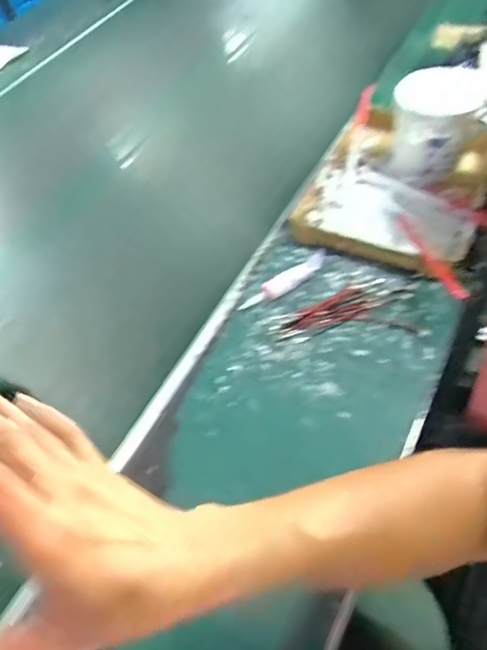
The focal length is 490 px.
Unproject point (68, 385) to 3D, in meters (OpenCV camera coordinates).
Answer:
(-0.842, 0.292, 2.356)

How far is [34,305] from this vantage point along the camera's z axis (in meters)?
1.93

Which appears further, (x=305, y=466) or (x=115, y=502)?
(x=305, y=466)

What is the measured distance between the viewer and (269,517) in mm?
293

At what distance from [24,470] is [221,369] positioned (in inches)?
15.08

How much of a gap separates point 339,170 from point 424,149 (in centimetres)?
13.9

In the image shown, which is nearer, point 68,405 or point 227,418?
point 227,418

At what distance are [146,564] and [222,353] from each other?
393 millimetres

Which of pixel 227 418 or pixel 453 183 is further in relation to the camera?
pixel 453 183

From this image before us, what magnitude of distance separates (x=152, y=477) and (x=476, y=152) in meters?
0.65

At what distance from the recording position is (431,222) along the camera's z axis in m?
0.68

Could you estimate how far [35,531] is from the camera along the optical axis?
21.3 cm

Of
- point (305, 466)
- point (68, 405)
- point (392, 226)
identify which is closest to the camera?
point (305, 466)

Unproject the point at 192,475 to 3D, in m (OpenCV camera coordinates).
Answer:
(-0.058, 0.170, 0.554)

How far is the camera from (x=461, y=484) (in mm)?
339

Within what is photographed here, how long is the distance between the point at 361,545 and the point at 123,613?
148 millimetres

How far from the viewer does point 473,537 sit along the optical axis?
12.94 inches

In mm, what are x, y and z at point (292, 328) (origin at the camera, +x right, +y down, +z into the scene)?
(63, 4, 623)

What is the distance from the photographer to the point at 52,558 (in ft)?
0.70

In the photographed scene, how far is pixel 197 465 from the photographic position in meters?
0.56

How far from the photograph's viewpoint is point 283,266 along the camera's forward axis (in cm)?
70.0

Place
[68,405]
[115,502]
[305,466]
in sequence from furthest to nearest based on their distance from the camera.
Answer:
[68,405] > [305,466] > [115,502]

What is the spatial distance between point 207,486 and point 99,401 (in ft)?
6.77
